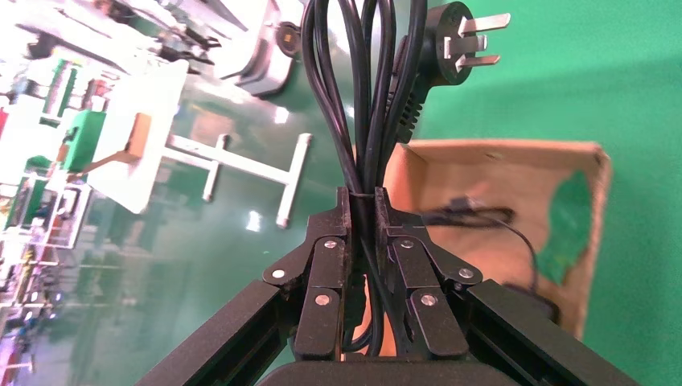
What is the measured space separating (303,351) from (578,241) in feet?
0.940

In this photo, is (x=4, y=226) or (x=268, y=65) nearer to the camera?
(x=268, y=65)

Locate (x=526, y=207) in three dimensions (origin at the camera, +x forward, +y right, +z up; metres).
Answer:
(0.315, 0.167, -0.010)

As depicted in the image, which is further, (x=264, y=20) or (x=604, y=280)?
(x=264, y=20)

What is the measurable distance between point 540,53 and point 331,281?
350 mm

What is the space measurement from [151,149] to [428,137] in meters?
1.132

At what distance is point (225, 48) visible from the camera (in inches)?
76.35

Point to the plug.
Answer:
(459, 49)

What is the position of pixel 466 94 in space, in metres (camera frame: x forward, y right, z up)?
(0.383, 0.136, 0.113)

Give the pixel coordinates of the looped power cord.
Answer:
[362,96]

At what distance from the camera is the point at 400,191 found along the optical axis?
376 mm

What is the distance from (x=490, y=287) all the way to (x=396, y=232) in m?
0.039

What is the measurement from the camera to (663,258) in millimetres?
251

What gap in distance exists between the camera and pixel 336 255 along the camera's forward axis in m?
0.114

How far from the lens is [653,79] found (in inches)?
10.87

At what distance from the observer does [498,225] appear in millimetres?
328

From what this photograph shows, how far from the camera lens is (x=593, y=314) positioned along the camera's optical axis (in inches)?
10.64

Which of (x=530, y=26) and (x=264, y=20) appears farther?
(x=264, y=20)

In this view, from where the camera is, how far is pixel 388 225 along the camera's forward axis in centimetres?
13.5
